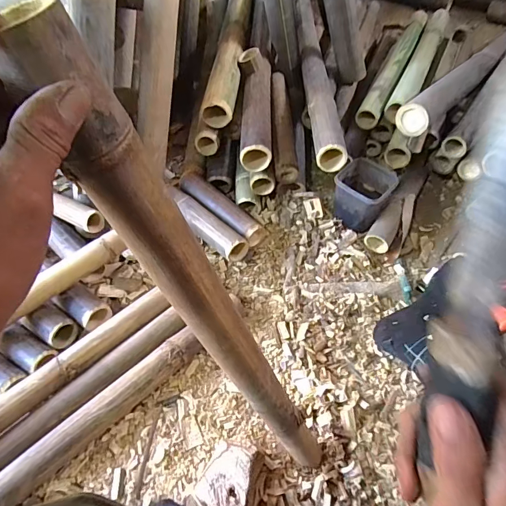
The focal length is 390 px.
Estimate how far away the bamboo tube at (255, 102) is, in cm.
95.9
